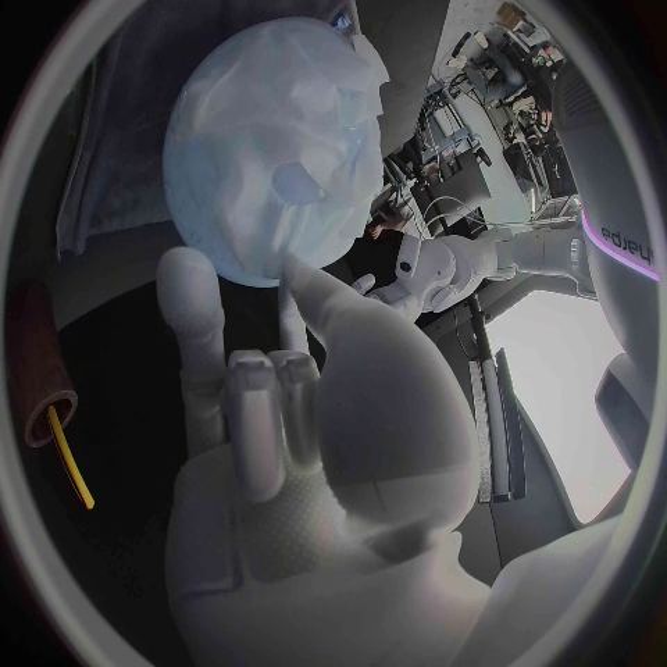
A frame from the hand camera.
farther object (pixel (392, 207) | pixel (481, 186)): pixel (392, 207)
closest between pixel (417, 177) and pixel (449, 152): pixel (417, 177)
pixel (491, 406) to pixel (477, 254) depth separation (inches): 4.0
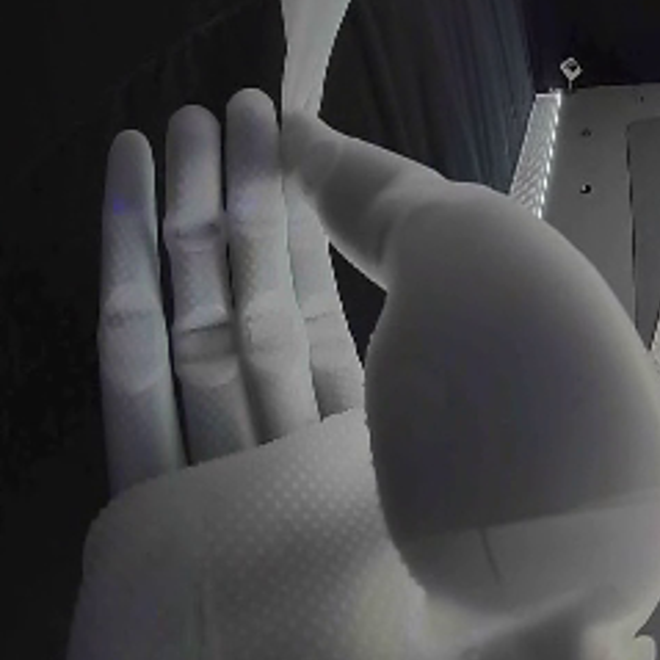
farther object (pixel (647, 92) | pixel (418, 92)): pixel (647, 92)
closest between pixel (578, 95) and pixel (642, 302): pixel (642, 302)
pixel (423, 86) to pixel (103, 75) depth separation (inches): 27.2
